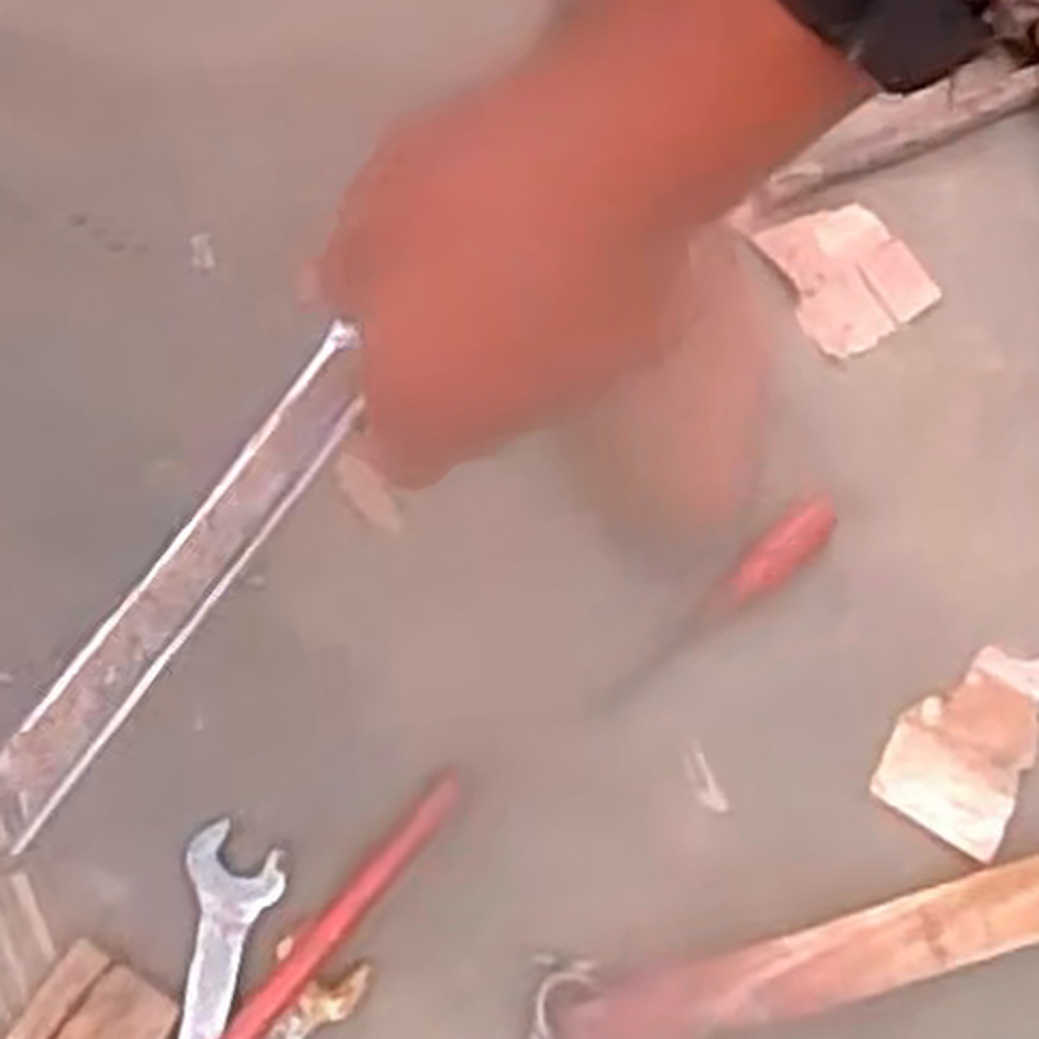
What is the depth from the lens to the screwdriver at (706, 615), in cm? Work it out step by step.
Edge pixels: (605, 705), (835, 507)
Physical size across the line of sight ≈ 13.3 cm
Apparent size = √((835 − 605)² + (705 − 507)²) = 303 px
Focal length ≈ 1690 px
Depth = focal length × physical size / apparent size = 1690 × 13.3 / 303 = 74.2 cm
